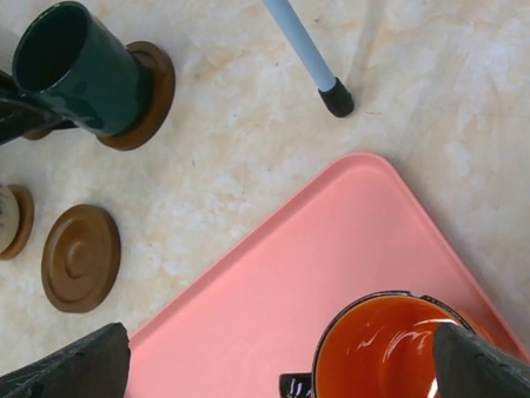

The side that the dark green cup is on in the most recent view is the left.
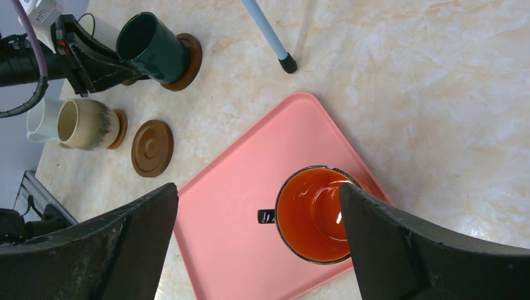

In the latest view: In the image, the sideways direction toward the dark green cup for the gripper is left.
